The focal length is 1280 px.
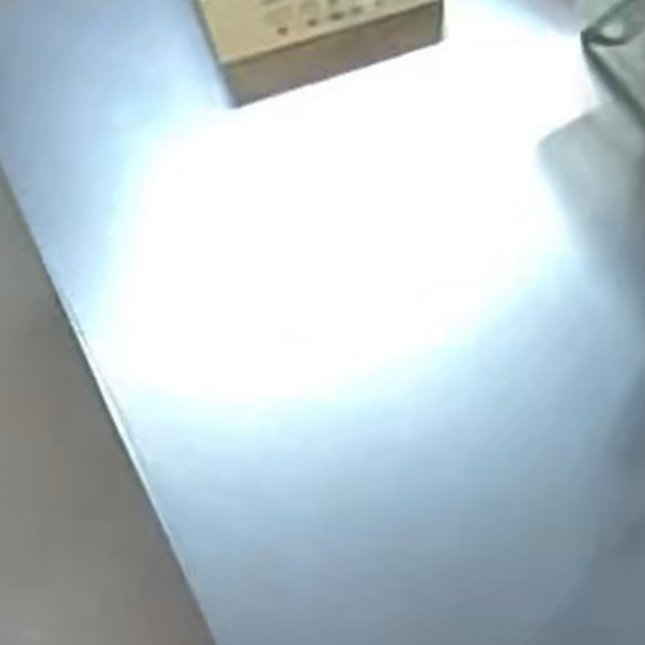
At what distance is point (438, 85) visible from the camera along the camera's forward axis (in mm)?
846

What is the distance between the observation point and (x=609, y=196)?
2.623 ft

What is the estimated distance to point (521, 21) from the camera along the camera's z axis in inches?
33.46

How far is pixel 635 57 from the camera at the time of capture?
29.42 inches

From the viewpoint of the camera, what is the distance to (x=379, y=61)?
2.803 ft

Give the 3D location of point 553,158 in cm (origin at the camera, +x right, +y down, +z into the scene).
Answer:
(15.0, -10.7, 82.0)

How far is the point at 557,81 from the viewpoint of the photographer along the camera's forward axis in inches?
32.84

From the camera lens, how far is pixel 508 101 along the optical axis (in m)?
0.84

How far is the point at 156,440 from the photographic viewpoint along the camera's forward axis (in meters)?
0.72

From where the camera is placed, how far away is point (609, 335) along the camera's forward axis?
76.6cm
